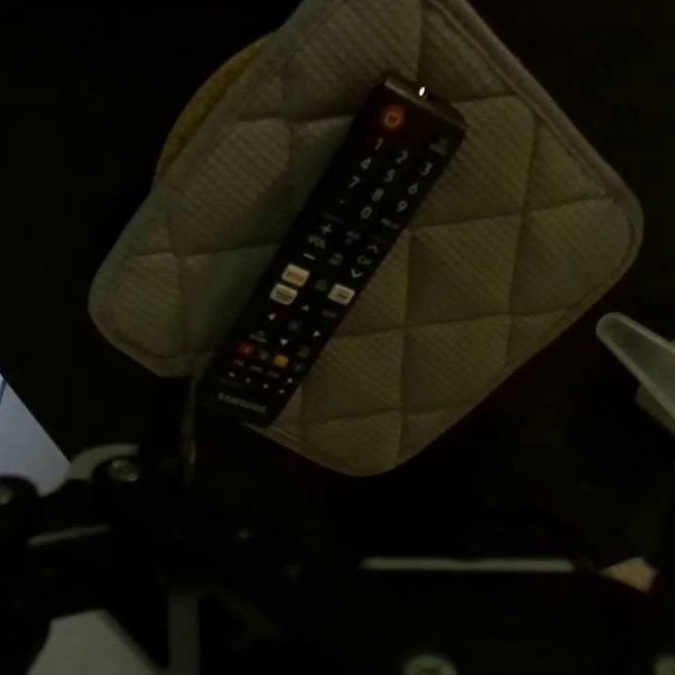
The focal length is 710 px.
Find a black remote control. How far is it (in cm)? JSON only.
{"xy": [407, 132], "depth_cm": 27.0}
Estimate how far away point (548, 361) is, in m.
0.379
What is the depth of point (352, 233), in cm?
28.8
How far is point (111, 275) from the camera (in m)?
0.311
